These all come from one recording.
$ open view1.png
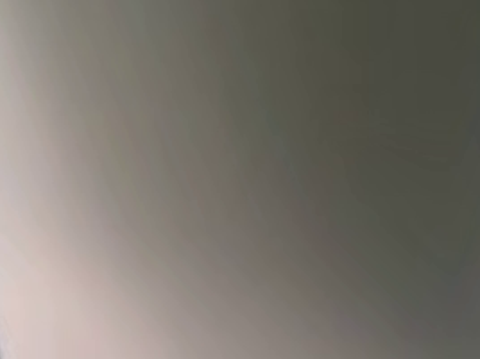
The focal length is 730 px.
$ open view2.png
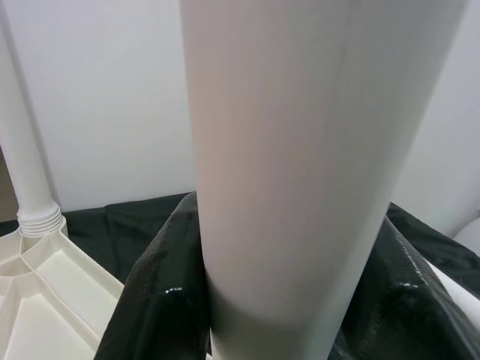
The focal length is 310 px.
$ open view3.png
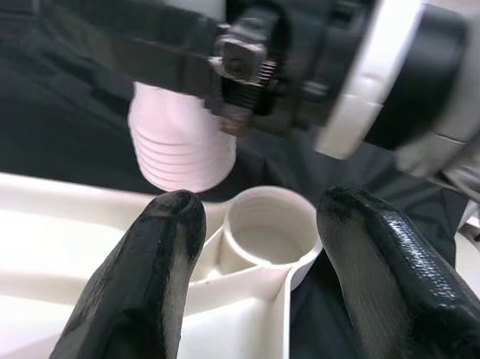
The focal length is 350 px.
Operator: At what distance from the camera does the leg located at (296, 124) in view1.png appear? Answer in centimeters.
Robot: 4.5cm
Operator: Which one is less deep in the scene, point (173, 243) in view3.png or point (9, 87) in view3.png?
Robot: Point (173, 243) in view3.png
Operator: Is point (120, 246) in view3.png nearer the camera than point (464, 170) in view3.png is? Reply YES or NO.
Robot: YES
